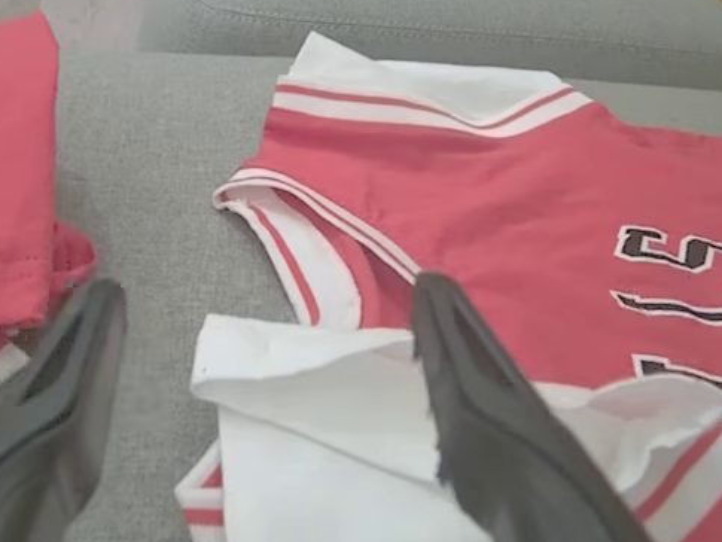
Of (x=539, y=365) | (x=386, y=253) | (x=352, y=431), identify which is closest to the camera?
(x=352, y=431)

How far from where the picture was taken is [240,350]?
183 millimetres

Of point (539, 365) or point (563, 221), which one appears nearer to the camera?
point (539, 365)

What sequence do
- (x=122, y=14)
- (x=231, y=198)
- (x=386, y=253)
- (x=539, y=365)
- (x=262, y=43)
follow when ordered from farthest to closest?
(x=122, y=14) > (x=262, y=43) > (x=231, y=198) > (x=386, y=253) > (x=539, y=365)

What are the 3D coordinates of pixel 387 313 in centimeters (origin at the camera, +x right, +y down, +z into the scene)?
(0.8, 1.3, 23.7)

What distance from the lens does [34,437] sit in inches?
2.98

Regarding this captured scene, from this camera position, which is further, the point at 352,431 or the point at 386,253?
the point at 386,253

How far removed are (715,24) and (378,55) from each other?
32.6cm

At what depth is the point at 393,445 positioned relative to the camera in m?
0.179

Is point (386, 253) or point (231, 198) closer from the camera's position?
point (386, 253)

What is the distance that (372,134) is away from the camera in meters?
0.313

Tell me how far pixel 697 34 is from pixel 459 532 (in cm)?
63.2

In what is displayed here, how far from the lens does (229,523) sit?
16.0 centimetres

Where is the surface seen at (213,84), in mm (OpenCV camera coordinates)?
(-77, -97, 368)

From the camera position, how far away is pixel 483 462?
83mm

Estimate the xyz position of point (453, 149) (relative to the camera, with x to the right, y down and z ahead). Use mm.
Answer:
(39, -53, 324)

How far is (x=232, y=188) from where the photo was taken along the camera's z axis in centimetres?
27.9

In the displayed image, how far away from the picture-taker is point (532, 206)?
0.300 meters

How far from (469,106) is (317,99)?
82 millimetres

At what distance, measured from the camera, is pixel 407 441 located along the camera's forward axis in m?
0.180

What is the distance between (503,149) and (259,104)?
0.119 meters

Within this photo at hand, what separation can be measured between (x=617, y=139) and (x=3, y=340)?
0.282m
